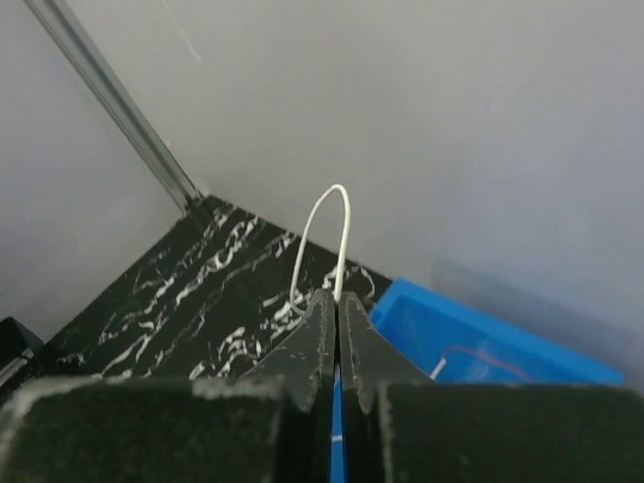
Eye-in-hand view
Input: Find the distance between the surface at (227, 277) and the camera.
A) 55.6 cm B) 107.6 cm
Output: A)
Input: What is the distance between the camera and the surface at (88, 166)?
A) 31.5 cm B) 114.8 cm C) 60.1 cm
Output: C)
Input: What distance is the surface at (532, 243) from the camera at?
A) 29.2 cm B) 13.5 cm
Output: A)
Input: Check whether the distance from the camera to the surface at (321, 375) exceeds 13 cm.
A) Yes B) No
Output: B)
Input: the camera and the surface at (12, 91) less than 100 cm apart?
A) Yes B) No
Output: A)
